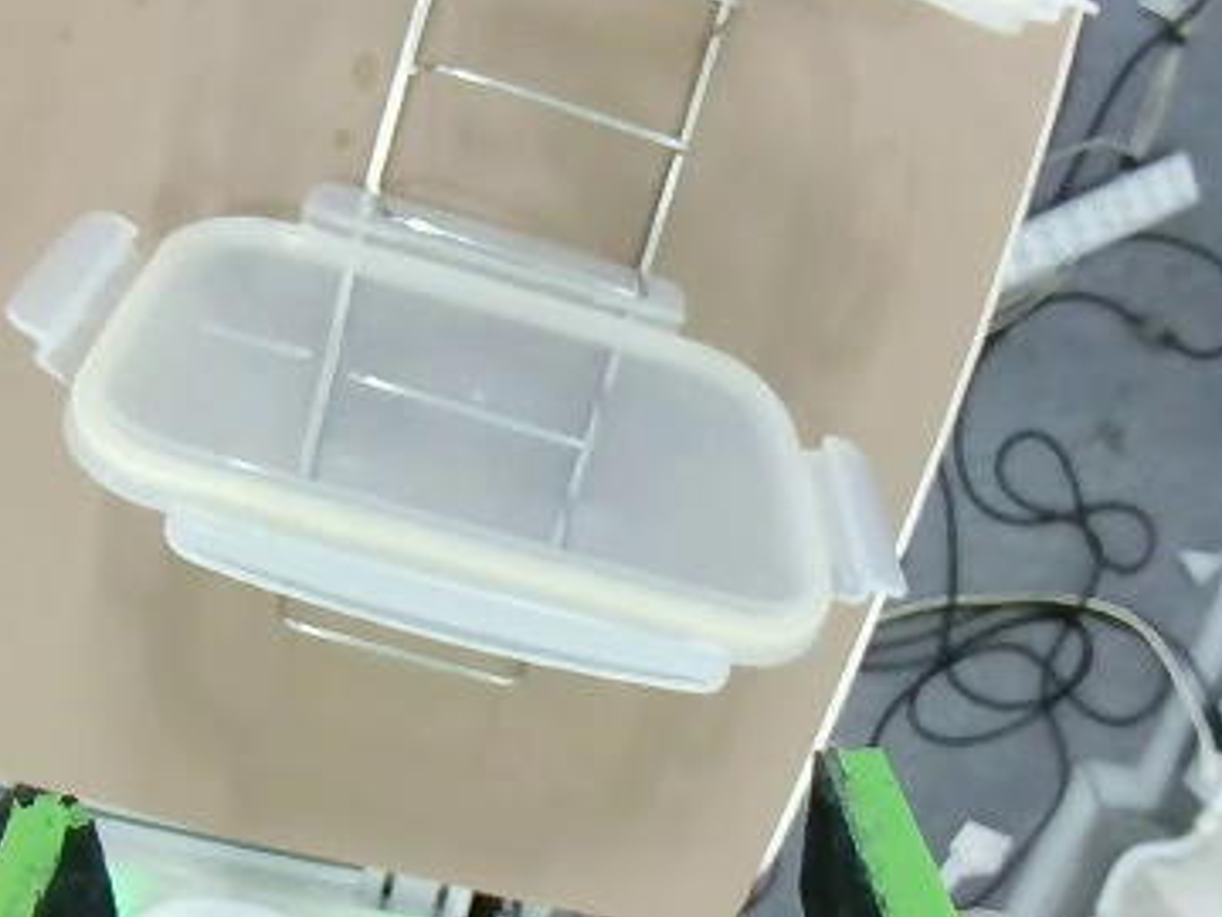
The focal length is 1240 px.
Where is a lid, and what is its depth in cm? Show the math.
Pixel: (436, 450)
Edges: (88, 349), (897, 580)
Apparent span = √((897 − 88)² + (580 − 349)²) = 841 px
Actual span ≈ 20.9 cm
Distance from the camera = focal length × actual span ÷ apparent span = 1240 × 20.9 ÷ 841 = 30.8 cm
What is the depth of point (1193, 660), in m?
1.438
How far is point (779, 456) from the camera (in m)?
0.328
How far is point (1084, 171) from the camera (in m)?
1.231
